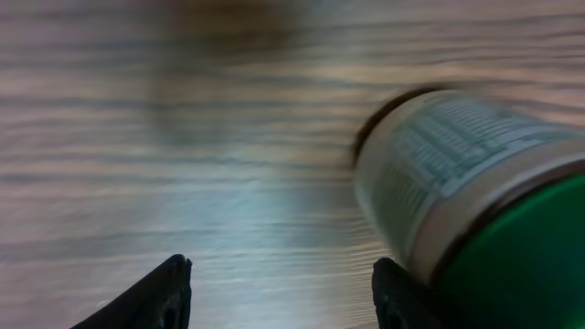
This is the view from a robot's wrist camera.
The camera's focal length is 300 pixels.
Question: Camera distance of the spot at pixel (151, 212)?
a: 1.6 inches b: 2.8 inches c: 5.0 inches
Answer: c: 5.0 inches

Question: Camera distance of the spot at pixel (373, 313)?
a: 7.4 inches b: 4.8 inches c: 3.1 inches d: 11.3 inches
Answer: a: 7.4 inches

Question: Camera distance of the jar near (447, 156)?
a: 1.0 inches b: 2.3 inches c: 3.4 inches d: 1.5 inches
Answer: c: 3.4 inches

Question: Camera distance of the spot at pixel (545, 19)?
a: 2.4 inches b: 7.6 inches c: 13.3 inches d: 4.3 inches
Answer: d: 4.3 inches

